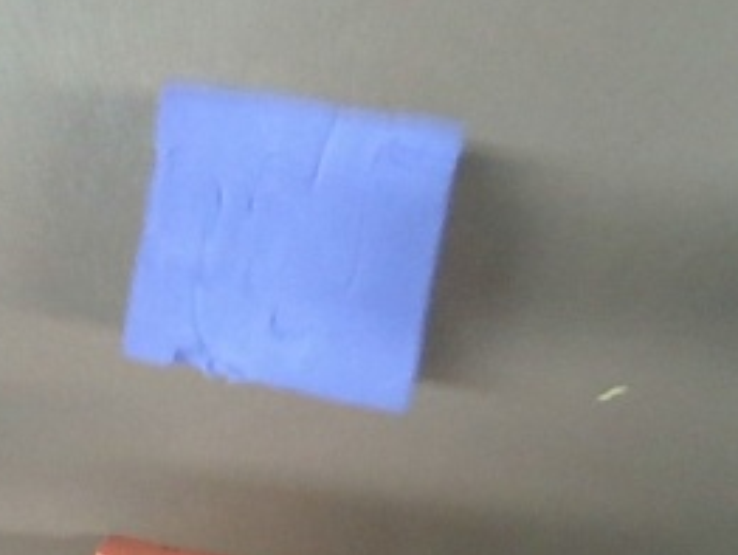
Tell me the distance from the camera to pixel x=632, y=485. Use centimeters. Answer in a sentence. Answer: The distance from the camera to pixel x=632, y=485 is 29.1cm.
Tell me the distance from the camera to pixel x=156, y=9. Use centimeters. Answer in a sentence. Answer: The distance from the camera to pixel x=156, y=9 is 27.5cm.
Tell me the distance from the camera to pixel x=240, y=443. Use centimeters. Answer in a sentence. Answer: The distance from the camera to pixel x=240, y=443 is 29.0cm.
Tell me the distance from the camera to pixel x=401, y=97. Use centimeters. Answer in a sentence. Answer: The distance from the camera to pixel x=401, y=97 is 27.9cm.
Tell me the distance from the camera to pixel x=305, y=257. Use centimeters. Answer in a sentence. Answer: The distance from the camera to pixel x=305, y=257 is 22.6cm.
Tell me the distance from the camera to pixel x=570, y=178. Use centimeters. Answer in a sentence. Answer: The distance from the camera to pixel x=570, y=178 is 28.2cm.
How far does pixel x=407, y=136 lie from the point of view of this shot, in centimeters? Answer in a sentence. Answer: The picture puts pixel x=407, y=136 at a depth of 22.5cm.
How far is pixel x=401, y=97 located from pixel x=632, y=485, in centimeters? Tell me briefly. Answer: Straight-line distance, pixel x=401, y=97 to pixel x=632, y=485: 11.5cm.
